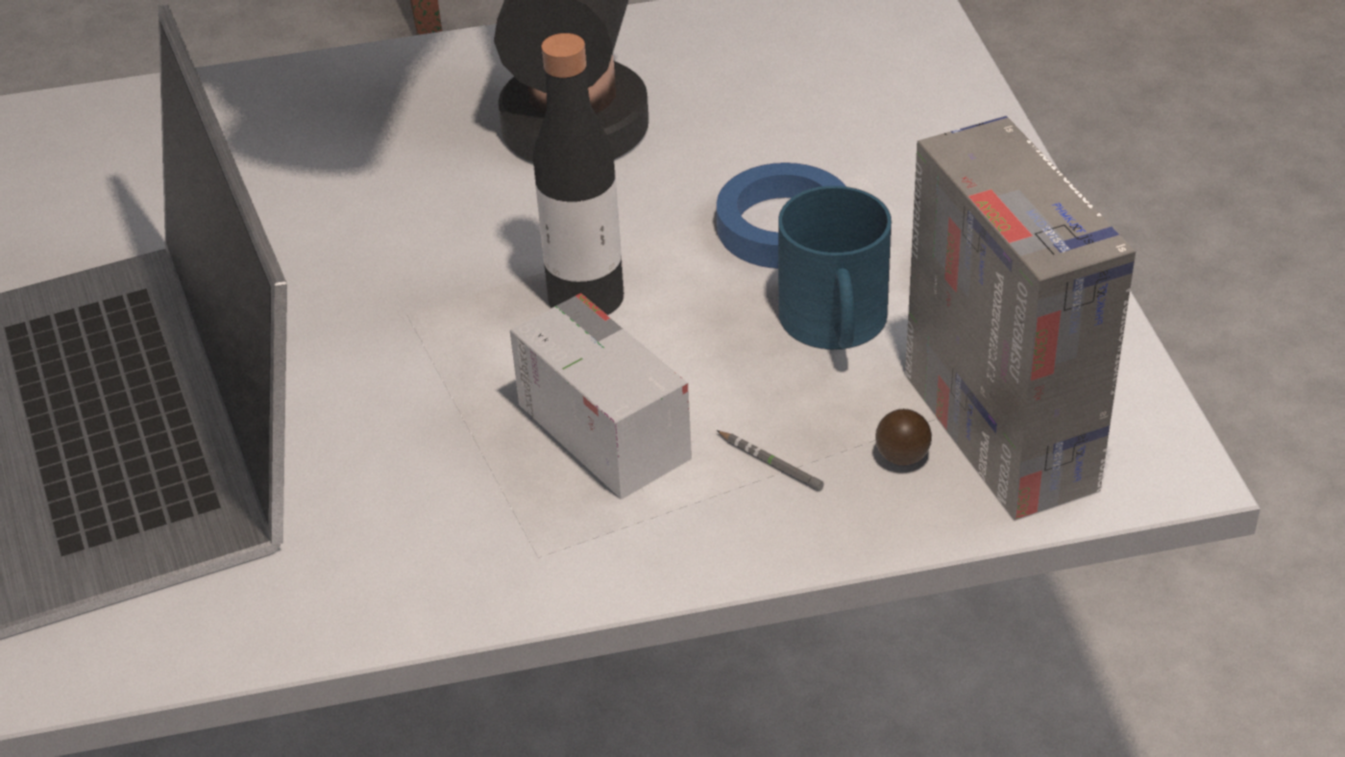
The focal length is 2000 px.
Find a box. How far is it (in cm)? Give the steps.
Pixel: (601, 395)
Edges: (525, 322), (680, 464)
Span in the image = √((680 - 525)² + (464 - 322)²) = 210 px
Physical span ≈ 15.0 cm
Depth = focal length × physical span / span in the image = 2000 × 15.0 / 210 = 142.9 cm
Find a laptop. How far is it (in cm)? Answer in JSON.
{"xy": [147, 393], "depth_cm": 148.1}
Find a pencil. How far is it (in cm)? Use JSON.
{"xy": [773, 460], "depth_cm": 141.0}
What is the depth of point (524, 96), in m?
1.71
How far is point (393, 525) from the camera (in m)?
1.39
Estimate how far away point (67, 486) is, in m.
1.41
